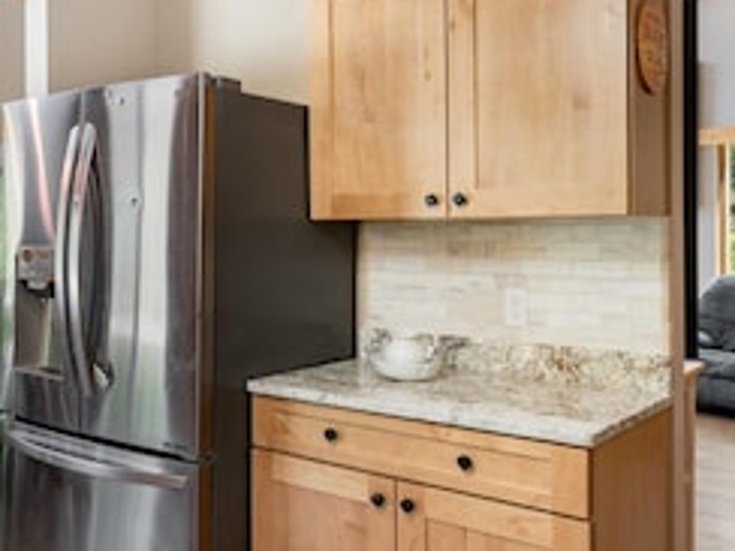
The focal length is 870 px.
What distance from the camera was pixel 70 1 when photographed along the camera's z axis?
3.03 metres

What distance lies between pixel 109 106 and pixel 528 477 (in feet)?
4.81

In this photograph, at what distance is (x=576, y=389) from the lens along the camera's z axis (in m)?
2.58

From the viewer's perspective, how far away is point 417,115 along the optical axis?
2.51 meters

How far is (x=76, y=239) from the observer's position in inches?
99.1

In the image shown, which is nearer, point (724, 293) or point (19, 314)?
point (19, 314)

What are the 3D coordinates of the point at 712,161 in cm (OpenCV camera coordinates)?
(280, -103, 839)

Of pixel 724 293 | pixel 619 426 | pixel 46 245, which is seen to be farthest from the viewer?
pixel 724 293

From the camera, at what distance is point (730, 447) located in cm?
613

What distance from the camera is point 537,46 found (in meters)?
2.33

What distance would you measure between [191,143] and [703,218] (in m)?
6.94

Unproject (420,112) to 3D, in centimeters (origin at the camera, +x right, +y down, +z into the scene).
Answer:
(13, -46, 250)

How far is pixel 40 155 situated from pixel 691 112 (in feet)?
17.1

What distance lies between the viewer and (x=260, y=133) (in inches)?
99.9

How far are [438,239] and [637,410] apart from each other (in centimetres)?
78

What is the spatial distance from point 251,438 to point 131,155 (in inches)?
34.7

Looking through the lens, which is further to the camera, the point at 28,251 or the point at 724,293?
the point at 724,293

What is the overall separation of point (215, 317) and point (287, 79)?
42.5 inches

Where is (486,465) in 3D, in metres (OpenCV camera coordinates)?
(0.24, 0.43, 2.19)

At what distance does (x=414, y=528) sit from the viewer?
7.53ft

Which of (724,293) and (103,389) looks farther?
(724,293)

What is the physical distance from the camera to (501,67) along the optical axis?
2382 millimetres

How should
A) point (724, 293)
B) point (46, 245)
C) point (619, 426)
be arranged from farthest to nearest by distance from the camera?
1. point (724, 293)
2. point (46, 245)
3. point (619, 426)
